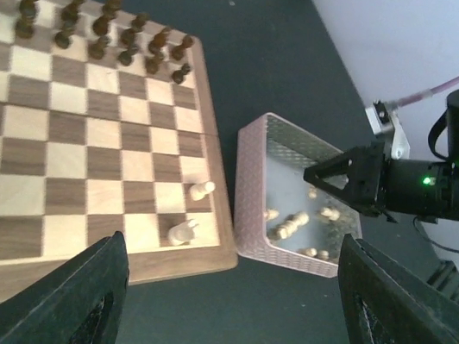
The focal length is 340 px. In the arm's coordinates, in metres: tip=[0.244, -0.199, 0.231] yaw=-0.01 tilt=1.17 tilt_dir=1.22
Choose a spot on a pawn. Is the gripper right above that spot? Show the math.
Pawn: pixel (96, 50)
Where the gripper would land: (54, 317)
Error right in the picture ≈ -0.032 m (measured parallel to the ground, though from here the point appears right of the landing spot)
Error up in the picture ≈ 0.226 m
Picture right, in the arm's axes = (cos(yaw), sin(yaw)) = (cos(-0.01), sin(-0.01)) = (1.000, -0.010)
Picture up, in the arm's axes = (-sin(yaw), cos(yaw)) = (0.010, 1.000)
Move = error right * picture right + error up * picture up = -0.032 * (1.000, -0.010) + 0.226 * (0.010, 1.000) = (-0.030, 0.226) m
Goal = tip + move = (0.244, -0.199) + (-0.030, 0.226) = (0.214, 0.027) m
Length of the move = sqrt((-0.030)^2 + 0.226^2) = 0.228 m
Lined up (within 0.02 m)? 0.228 >= 0.02, so no
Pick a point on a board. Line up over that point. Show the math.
Board: pixel (91, 147)
Where the gripper would land: (54, 317)
Error right in the picture ≈ -0.008 m (measured parallel to the ground, though from here the point appears right of the landing spot)
Error up in the picture ≈ 0.131 m
Picture right, in the arm's axes = (cos(yaw), sin(yaw)) = (cos(-0.01), sin(-0.01)) = (1.000, -0.010)
Picture up, in the arm's axes = (-sin(yaw), cos(yaw)) = (0.010, 1.000)
Move = error right * picture right + error up * picture up = -0.008 * (1.000, -0.010) + 0.131 * (0.010, 1.000) = (-0.007, 0.131) m
Goal = tip + move = (0.244, -0.199) + (-0.007, 0.131) = (0.237, -0.068) m
Length of the move = sqrt((-0.007)^2 + 0.131^2) = 0.131 m
Lined up to begin with (within 0.02 m)? 0.131 >= 0.02, so no
